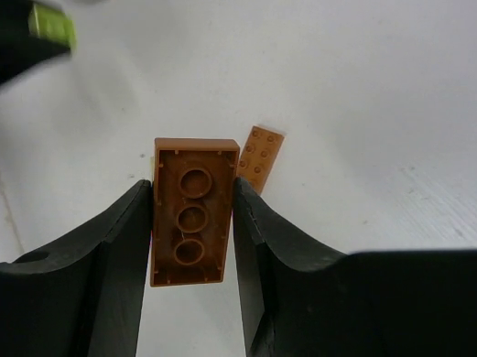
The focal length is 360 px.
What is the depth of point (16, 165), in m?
0.508
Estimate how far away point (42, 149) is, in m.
0.493
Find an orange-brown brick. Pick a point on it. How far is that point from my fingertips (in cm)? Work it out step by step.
Where the fingertips would meet: pixel (193, 186), depth ≈ 14.9 cm
Orange-brown brick: pixel (195, 168), depth ≈ 13.8 cm
Ahead = object depth - fingertip depth = 13.8 - 14.9 = -1.1 cm
Right of the fingertips ≈ 0.1 cm
Down from the fingertips ≈ -0.8 cm
Straight-line distance = √(ahead² + right² + down²) = √((-1.1)² + 0.1² + (-0.8)²) = 1.4 cm
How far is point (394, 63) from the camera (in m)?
0.326
